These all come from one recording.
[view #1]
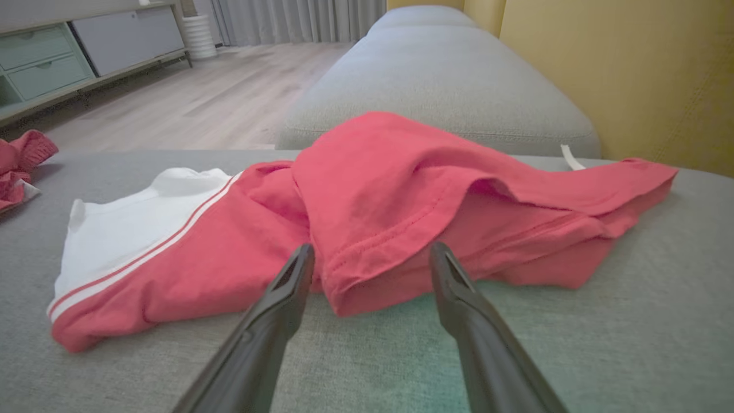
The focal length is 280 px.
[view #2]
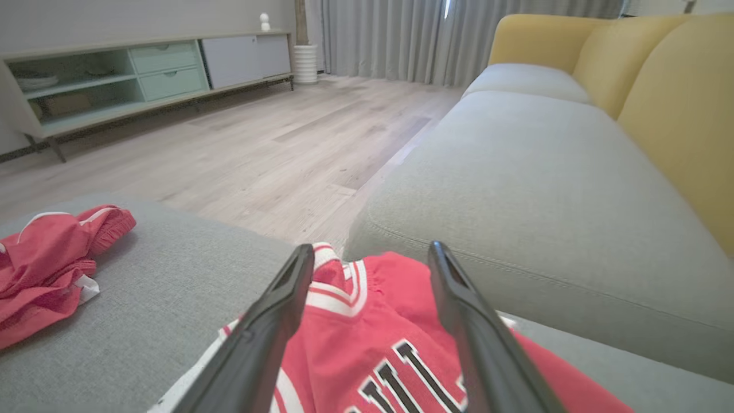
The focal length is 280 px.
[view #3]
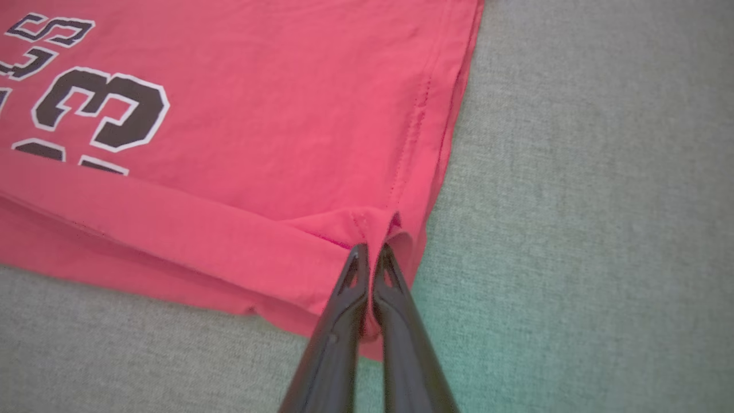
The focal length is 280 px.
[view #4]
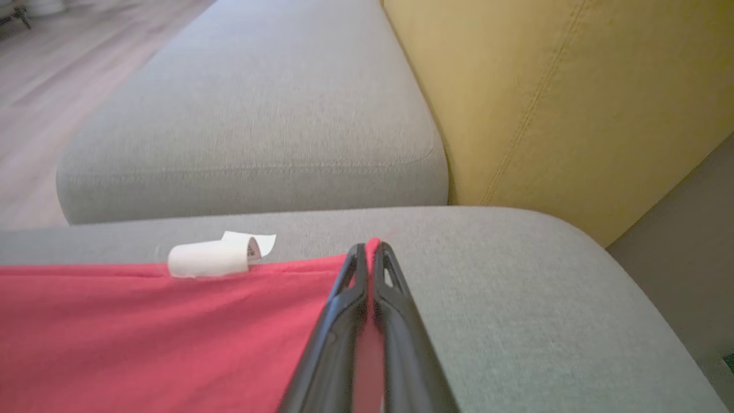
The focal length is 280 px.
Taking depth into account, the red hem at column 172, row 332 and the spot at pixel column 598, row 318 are 29 centimeters apart.
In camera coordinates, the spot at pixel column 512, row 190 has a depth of 36 centimeters.
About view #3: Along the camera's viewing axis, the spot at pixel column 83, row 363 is 12 centimeters out.
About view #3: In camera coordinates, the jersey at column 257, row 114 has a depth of 14 centimeters.
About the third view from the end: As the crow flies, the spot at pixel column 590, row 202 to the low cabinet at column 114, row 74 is 231 centimeters.
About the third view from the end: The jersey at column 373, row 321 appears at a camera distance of 20 centimeters.
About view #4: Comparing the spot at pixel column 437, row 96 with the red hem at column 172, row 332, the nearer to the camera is the red hem at column 172, row 332.
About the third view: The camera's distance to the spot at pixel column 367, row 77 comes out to 15 centimeters.
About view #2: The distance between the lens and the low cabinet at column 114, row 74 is 157 centimeters.
